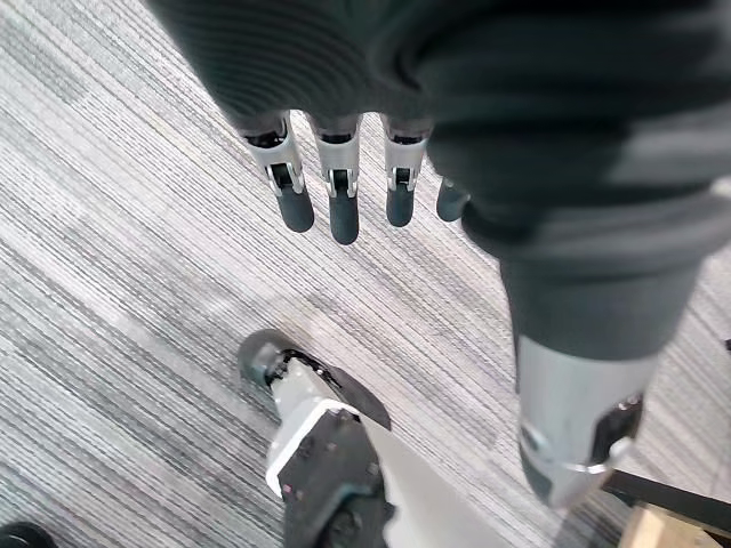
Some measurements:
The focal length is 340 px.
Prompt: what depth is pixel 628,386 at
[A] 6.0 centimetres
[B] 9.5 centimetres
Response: [A]

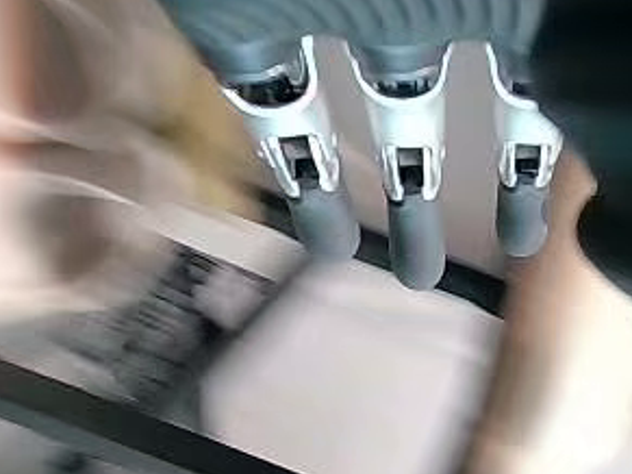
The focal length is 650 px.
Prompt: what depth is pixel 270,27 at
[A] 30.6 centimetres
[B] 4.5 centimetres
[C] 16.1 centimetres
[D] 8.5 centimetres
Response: [D]

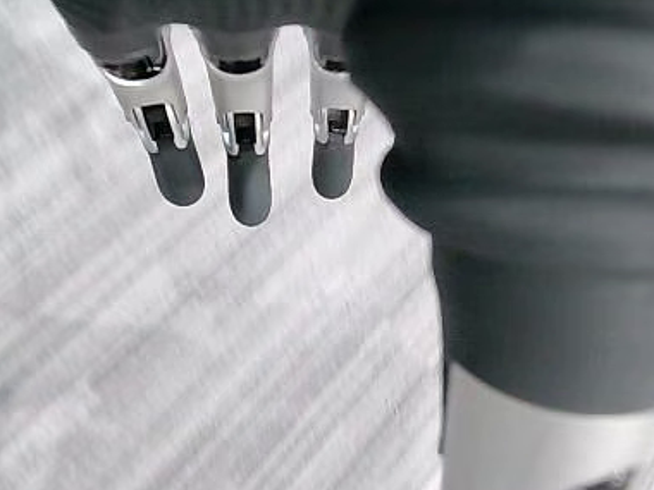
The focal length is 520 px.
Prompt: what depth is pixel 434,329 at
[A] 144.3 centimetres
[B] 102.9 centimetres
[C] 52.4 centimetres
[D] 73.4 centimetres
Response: [D]

